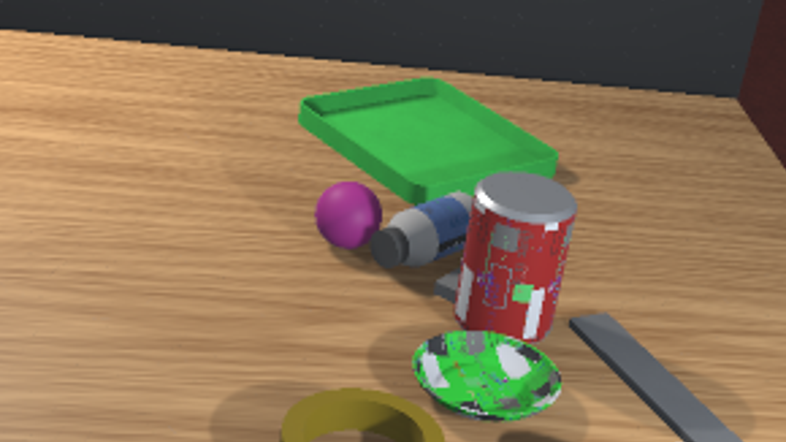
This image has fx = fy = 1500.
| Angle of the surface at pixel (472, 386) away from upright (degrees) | 90 deg |
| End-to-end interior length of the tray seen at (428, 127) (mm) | 187 mm |
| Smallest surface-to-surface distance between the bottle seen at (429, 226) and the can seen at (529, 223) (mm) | 42 mm |
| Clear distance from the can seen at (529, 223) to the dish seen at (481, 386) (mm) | 10 mm |
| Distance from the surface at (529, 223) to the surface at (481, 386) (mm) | 117 mm |
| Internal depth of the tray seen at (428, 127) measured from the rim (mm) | 17 mm |
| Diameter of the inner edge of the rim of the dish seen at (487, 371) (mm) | 99 mm |
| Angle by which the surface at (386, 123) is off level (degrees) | 0 deg |
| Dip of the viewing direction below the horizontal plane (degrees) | 28 deg |
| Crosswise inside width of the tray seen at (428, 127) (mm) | 163 mm |
